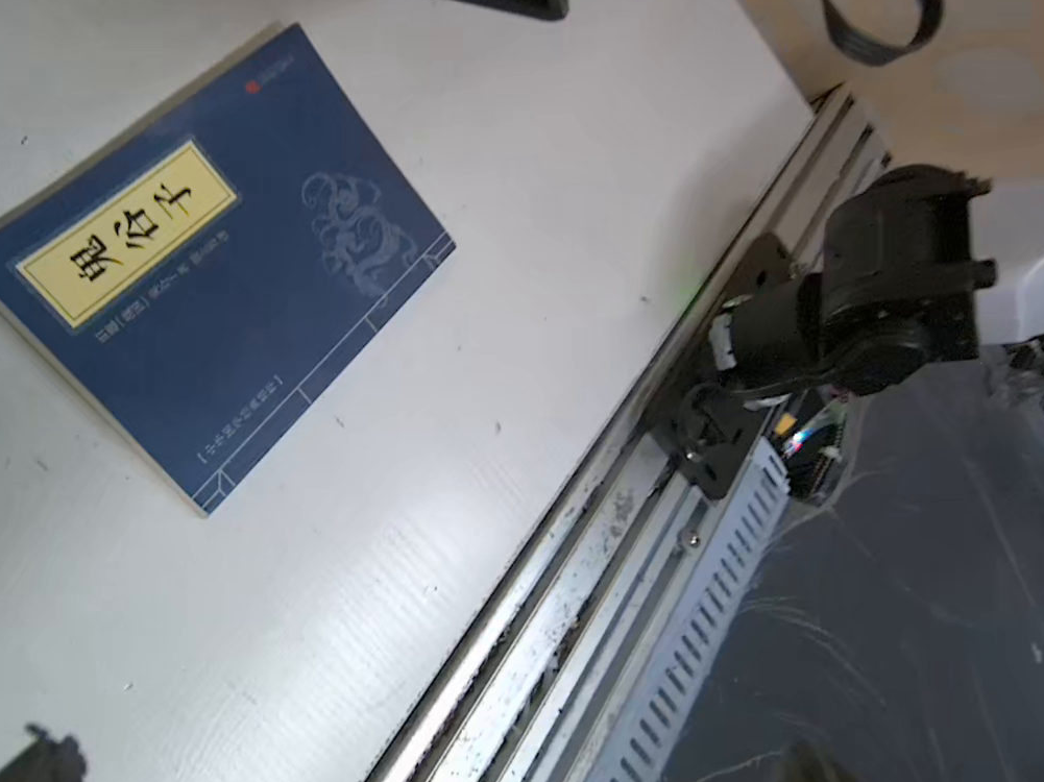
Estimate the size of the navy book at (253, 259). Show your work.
Real size ~ 18.4 cm
Endpoints: (76, 386), (392, 161)
Size in pixels = sqrt((392 - 76)**2 + (386 - 161)**2) = 388 px
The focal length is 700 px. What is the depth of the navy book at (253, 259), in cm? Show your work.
Distance from the camera = focal length * real size / size in pixels = 700 * 18.4 / 388 = 33.2 cm
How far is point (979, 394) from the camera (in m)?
0.592
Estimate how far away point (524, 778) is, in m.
0.328
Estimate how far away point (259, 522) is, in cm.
29.9
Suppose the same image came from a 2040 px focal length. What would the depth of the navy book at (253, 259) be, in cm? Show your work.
Distance from the camera = focal length * real size / size in pixels = 2040 * 18.4 / 388 = 96.7 cm
